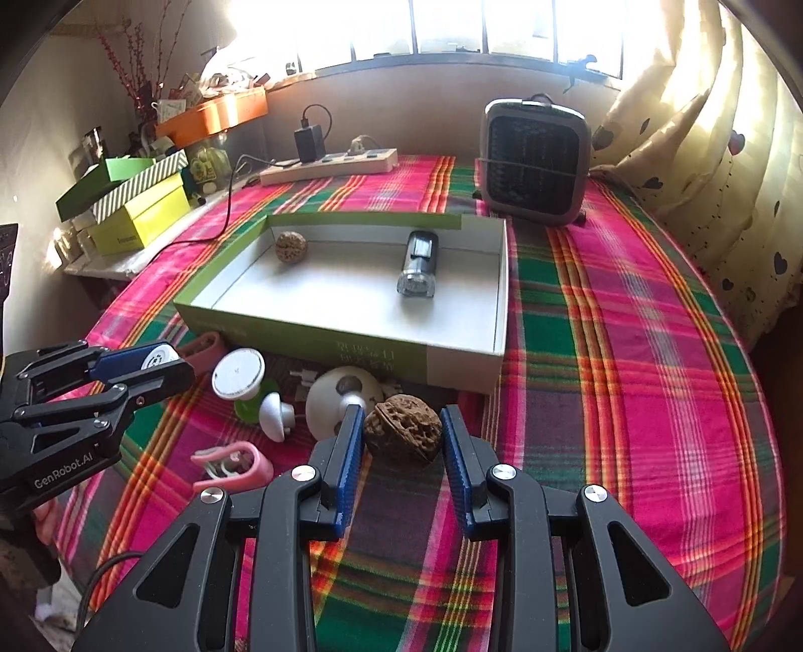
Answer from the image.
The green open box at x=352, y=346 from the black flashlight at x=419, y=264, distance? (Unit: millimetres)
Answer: 86
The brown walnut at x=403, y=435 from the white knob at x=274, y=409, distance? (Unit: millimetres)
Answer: 77
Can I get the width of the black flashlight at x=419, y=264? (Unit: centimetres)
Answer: 2.4
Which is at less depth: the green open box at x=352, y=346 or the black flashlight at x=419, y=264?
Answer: green open box
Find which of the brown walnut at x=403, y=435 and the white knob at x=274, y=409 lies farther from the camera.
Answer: white knob
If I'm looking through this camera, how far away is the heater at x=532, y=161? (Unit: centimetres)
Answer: 25.2
